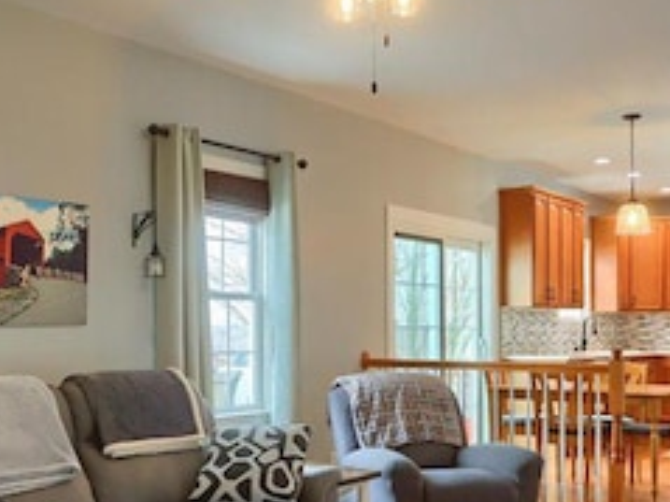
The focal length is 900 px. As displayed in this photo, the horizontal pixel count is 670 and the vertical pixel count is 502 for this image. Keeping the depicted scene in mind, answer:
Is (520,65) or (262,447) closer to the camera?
(262,447)

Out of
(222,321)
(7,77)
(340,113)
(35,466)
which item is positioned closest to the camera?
(35,466)

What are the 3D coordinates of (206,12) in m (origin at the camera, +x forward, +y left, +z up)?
(4.21, 0.61, 1.08)

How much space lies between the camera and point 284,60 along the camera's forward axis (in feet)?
16.4

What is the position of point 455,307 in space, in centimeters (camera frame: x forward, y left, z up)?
(747, -94, -47)

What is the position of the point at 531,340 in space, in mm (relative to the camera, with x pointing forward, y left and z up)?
(8608, -1766, -856)

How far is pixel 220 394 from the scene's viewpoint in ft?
16.7

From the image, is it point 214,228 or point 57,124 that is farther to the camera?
point 214,228

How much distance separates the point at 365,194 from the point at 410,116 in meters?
0.62

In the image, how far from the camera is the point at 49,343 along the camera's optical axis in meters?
4.00

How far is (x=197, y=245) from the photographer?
4658 millimetres

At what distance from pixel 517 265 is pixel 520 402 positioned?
164 centimetres

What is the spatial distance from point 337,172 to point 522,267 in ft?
8.64

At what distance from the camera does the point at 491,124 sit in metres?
6.74

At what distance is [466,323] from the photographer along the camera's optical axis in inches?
300

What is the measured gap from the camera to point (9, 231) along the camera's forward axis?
386cm

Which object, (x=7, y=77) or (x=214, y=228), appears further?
(x=214, y=228)

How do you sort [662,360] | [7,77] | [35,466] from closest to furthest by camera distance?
[35,466] < [7,77] < [662,360]

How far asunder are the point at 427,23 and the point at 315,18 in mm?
547

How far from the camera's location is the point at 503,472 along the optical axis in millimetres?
4797

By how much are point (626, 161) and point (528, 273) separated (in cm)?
132

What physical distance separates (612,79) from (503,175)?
2.63m

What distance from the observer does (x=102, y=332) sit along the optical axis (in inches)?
168
